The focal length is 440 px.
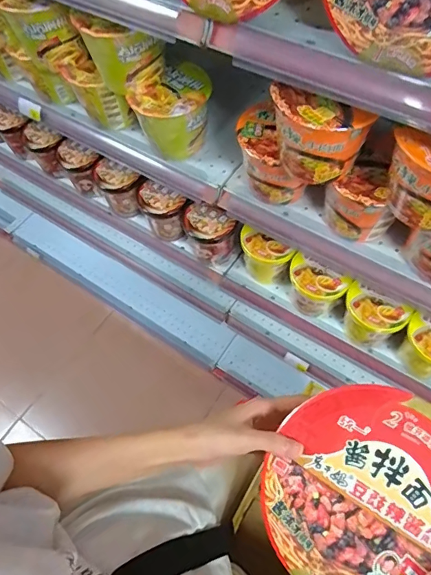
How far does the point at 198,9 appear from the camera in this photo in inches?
18.40

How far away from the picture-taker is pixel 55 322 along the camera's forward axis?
64.62 inches

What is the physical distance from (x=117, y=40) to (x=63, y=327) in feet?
4.082

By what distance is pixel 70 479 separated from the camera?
16.25 inches

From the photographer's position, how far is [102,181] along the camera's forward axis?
95.8 cm

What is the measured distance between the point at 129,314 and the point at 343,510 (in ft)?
3.729

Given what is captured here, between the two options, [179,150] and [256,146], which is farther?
[179,150]

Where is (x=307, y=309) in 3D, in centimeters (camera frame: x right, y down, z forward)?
(18.0, 4.3, 86.5)

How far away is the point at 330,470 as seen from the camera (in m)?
0.390

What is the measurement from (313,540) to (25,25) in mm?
731

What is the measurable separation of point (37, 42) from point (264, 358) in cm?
96.4

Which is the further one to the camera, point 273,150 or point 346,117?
point 273,150

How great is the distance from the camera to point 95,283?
1510 millimetres

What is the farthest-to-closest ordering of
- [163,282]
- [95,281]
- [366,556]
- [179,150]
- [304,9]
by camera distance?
[95,281]
[163,282]
[179,150]
[304,9]
[366,556]

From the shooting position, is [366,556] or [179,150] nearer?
[366,556]

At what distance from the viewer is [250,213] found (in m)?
0.717

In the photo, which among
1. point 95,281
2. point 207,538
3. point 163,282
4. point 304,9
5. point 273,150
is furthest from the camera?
point 95,281

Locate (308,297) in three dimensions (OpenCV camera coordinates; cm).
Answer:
(17.4, 1.8, 82.1)

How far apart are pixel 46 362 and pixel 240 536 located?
103.6cm

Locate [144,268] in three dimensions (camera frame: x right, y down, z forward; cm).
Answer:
(-21.0, -5.5, 129.4)

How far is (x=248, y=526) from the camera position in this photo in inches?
38.28

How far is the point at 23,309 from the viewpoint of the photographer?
5.432ft

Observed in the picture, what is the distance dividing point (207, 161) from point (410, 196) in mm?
347
